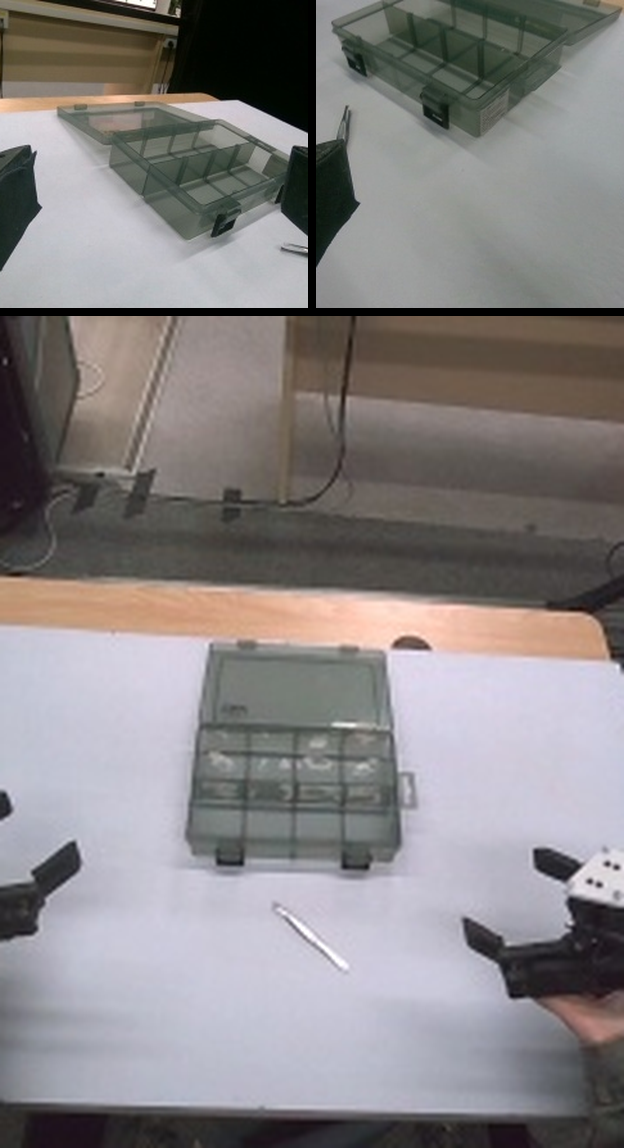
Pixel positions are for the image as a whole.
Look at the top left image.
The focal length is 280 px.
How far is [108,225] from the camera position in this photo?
0.777 ft

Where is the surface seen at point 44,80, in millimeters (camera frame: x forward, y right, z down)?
(1495, -608, -409)

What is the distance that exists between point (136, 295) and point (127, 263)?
0.026 m

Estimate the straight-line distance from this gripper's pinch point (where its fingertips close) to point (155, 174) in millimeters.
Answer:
141

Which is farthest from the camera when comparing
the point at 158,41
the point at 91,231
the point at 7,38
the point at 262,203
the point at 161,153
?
the point at 158,41

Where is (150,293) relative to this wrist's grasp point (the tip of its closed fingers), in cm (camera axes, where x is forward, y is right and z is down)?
(7.9, -0.2, 9.4)

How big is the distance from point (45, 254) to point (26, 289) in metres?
0.029

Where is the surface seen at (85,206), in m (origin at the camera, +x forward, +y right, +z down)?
(0.250, -0.063, 0.047)

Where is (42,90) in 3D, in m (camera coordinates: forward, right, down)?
(1.618, -0.666, -0.381)

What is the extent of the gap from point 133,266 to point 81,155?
156mm

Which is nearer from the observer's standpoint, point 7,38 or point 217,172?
point 217,172

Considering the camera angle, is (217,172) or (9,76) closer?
(217,172)

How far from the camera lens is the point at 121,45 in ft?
5.314

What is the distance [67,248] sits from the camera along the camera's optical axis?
20.5 centimetres

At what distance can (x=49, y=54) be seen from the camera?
1435 mm

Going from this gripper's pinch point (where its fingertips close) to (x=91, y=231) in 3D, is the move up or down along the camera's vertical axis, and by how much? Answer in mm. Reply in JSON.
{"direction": "down", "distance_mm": 62}

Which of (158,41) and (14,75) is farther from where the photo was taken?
(158,41)

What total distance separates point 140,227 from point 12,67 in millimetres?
1431

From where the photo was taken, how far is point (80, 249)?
207mm

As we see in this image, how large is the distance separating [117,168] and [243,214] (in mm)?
141

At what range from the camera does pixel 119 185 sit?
289 millimetres

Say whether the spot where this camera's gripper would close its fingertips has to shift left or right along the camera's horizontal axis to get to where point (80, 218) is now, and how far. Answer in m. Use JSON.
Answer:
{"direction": "left", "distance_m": 0.063}

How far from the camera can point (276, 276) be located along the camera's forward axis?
0.773 ft

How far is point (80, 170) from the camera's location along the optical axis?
0.295 m

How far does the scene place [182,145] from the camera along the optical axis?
15.52 inches

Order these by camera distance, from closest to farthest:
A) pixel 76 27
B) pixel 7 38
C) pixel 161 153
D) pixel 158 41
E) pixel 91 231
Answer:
pixel 91 231
pixel 161 153
pixel 7 38
pixel 76 27
pixel 158 41

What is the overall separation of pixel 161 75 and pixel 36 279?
177.8cm
